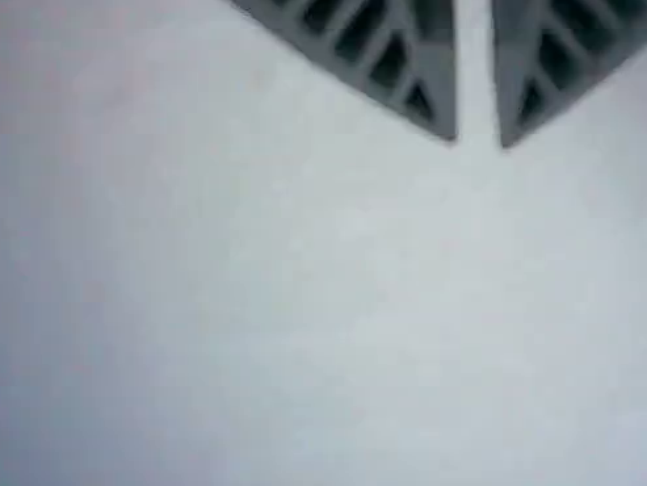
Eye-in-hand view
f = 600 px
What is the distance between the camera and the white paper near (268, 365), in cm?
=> 18.0
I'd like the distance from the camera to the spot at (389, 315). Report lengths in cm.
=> 19.4
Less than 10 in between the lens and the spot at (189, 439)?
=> yep
